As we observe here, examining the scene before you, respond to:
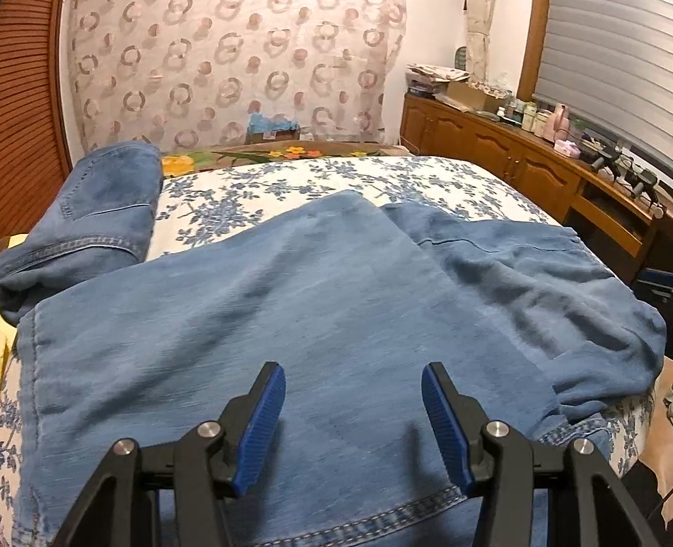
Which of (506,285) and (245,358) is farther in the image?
(506,285)

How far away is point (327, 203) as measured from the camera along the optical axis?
24.4cm

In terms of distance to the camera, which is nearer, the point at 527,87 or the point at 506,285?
the point at 506,285

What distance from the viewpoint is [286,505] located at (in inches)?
3.74

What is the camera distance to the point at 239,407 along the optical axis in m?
0.085

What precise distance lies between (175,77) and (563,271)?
6.970ft

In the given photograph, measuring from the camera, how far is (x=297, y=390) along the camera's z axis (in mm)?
140

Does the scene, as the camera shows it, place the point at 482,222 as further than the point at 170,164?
No

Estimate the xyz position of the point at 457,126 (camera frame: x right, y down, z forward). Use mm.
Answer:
(723, -916, 1633)

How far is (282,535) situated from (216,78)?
2137 millimetres

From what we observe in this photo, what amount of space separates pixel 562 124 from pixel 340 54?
1444 millimetres

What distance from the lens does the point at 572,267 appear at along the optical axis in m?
0.268

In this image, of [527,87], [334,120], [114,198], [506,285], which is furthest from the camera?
[334,120]

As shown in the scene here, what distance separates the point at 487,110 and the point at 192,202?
1.797 meters

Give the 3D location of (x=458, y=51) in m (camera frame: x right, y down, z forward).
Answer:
(0.922, -1.788, 1.831)

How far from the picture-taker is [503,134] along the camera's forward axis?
1.319 m

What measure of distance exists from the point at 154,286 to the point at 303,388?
11.6cm

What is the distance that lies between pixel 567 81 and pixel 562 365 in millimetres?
1993

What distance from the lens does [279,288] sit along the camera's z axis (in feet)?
0.609

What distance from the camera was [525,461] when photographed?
5.5cm

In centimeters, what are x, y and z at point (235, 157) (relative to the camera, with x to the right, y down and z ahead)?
(-44.2, -50.6, 122.7)

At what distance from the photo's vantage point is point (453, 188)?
41.0 centimetres

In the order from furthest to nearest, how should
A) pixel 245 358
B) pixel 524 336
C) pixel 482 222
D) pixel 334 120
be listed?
pixel 334 120 > pixel 482 222 > pixel 524 336 > pixel 245 358
